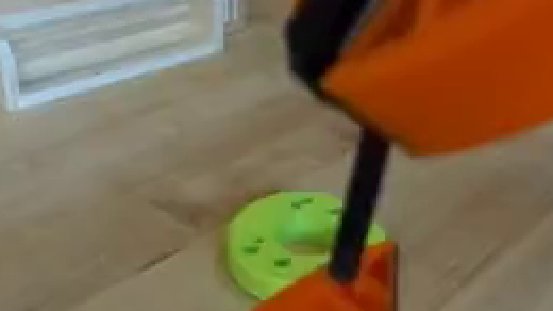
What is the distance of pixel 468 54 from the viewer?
88 mm

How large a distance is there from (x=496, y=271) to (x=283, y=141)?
0.616 feet

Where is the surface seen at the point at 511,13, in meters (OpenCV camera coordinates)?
(0.026, -0.015, 0.084)

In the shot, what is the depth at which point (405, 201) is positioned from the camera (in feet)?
1.662

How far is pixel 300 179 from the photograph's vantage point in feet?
1.713

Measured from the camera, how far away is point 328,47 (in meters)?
0.107

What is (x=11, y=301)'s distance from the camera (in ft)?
1.354

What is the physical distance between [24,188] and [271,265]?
0.175m

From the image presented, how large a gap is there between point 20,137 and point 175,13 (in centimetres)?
17.9

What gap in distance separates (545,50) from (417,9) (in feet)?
0.058

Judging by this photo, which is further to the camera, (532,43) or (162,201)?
(162,201)

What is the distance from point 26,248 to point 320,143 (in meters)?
0.213

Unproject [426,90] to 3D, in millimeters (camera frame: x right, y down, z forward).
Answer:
(18, -8, 93)

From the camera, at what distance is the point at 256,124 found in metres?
0.584

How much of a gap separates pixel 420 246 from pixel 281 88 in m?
0.215

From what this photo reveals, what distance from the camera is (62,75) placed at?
1.985 ft

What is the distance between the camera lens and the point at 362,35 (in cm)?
10.2

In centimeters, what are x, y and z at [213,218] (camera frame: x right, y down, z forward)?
(-3.7, 3.9, 48.0)

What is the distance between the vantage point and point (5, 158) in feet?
1.727
